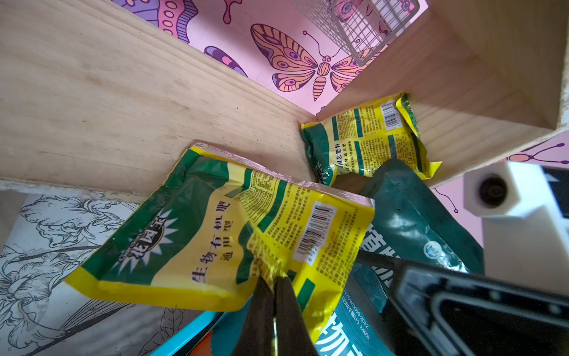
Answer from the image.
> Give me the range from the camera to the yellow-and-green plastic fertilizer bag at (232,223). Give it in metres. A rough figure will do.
0.11 metres
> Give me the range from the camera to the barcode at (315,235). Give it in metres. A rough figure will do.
0.12 metres
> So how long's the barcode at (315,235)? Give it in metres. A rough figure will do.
0.04 metres
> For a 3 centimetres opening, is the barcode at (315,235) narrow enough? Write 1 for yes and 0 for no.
1
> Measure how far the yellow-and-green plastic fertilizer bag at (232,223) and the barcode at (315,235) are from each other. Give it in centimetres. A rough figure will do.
5 centimetres
